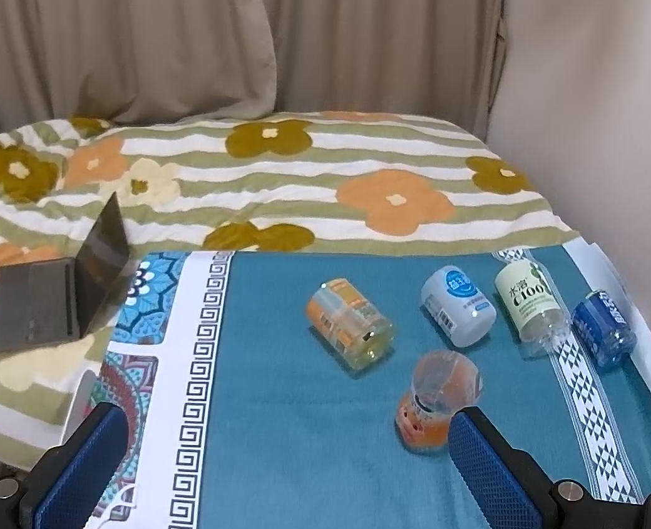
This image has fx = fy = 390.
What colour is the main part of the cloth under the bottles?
Teal blue
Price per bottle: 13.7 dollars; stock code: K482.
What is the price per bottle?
The price per bottle is 13.7 dollars.
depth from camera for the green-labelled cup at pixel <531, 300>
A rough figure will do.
It's about 40 centimeters away.
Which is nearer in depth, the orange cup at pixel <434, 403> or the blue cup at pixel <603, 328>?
Closer: the orange cup
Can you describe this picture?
Several small plastic bottles or containers lie on a patterned cloth in front of a gripper, with a flowery striped cover and a beige curtain behind.
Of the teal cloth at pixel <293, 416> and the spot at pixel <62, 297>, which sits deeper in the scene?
The spot at pixel <62, 297> is more distant.
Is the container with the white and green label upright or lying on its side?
Lying on its side
